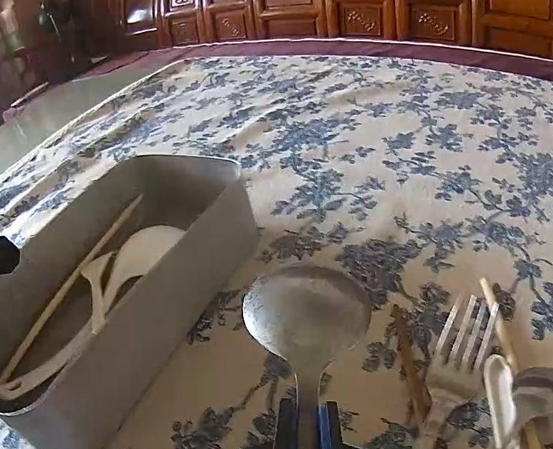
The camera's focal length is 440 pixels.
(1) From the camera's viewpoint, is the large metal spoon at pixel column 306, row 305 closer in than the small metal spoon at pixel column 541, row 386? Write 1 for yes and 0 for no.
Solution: 1
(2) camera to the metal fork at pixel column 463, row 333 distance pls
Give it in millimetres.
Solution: 211mm.
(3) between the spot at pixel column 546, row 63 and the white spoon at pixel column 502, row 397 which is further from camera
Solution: The spot at pixel column 546, row 63.
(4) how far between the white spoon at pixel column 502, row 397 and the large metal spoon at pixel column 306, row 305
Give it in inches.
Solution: 4in.
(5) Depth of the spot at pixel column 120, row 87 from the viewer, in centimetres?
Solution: 77cm.
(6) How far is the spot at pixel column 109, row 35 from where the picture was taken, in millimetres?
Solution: 1812mm.
